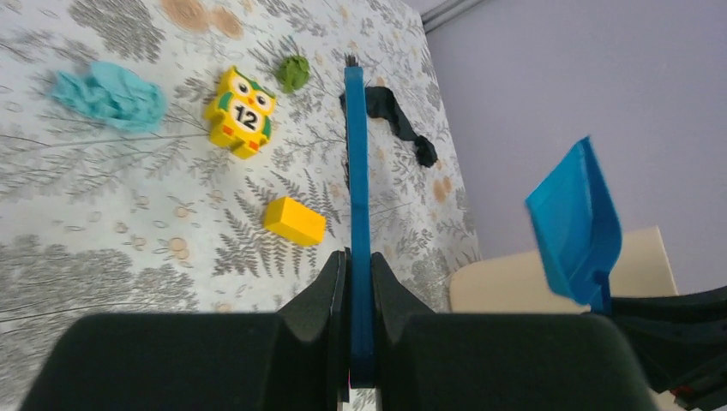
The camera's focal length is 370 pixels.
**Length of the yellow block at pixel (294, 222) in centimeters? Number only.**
5.5

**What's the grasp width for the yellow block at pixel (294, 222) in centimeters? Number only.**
3.2

